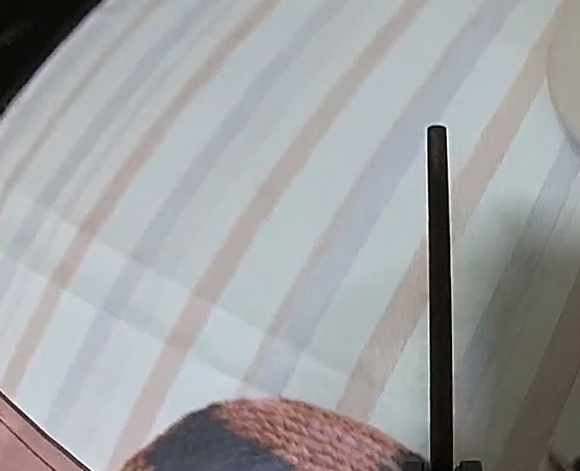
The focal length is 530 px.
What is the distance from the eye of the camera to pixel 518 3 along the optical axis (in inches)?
13.03

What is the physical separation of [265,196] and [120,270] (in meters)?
0.10

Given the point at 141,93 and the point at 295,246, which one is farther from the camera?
the point at 141,93

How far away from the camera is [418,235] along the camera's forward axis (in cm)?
27.0

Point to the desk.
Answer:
(227, 115)

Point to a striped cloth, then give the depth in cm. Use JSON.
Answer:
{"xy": [174, 168], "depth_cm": 33.7}

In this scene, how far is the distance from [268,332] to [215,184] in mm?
104

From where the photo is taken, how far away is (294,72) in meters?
0.34

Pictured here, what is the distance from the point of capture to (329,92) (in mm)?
329

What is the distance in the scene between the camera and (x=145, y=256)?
31.5 centimetres

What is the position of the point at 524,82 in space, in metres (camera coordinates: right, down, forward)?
(0.142, -0.104, 0.298)

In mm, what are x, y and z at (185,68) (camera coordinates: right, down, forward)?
(-84, -126, 374)

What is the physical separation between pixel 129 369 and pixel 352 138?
18.8 cm

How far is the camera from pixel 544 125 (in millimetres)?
281

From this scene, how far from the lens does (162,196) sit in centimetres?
33.0

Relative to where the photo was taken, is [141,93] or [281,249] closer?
[281,249]

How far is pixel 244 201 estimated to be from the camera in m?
0.31

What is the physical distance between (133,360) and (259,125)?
0.532 feet
